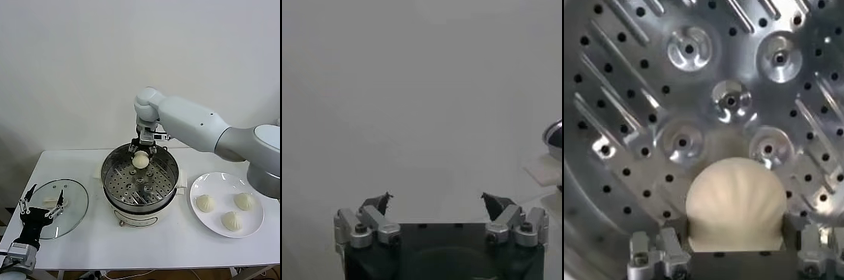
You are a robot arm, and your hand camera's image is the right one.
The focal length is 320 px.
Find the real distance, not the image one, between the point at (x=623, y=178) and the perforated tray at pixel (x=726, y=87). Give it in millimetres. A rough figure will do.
~112 mm

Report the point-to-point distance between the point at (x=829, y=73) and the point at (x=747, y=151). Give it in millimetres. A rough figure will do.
~93 mm

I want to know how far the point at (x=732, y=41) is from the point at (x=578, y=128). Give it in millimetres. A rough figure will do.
~138 mm

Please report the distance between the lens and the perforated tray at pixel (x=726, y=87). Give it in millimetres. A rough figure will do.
~257 mm

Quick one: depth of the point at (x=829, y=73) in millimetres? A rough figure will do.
~258 mm

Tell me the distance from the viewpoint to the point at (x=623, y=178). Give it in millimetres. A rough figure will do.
~267 mm

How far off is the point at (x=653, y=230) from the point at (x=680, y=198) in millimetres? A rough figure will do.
~36 mm

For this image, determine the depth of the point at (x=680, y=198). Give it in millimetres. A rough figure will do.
~272 mm

